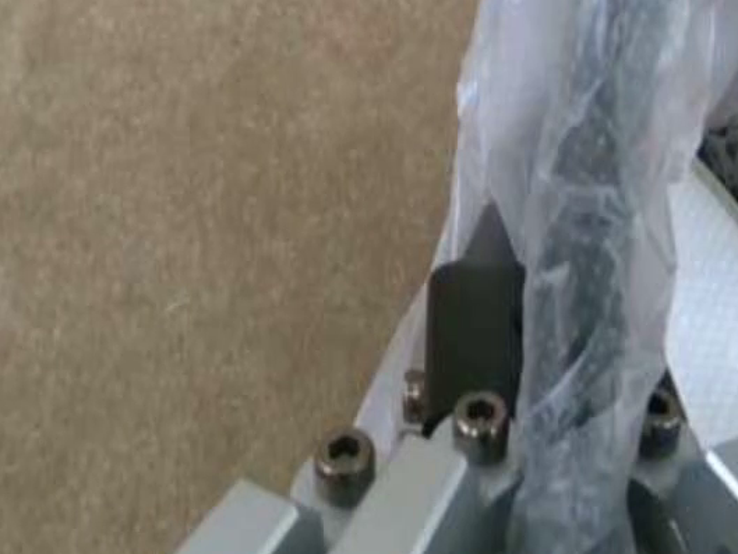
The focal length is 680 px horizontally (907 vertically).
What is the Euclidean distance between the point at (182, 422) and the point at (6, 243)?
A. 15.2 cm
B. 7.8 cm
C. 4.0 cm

A. 15.2 cm

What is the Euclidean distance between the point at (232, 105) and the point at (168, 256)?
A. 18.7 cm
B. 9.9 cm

B. 9.9 cm

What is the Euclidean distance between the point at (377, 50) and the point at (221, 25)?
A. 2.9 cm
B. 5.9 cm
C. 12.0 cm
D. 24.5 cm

C. 12.0 cm

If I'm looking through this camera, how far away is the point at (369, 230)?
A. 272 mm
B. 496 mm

B. 496 mm

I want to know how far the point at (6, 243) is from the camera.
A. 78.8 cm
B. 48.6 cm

B. 48.6 cm

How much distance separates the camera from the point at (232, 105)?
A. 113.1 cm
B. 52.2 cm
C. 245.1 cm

B. 52.2 cm

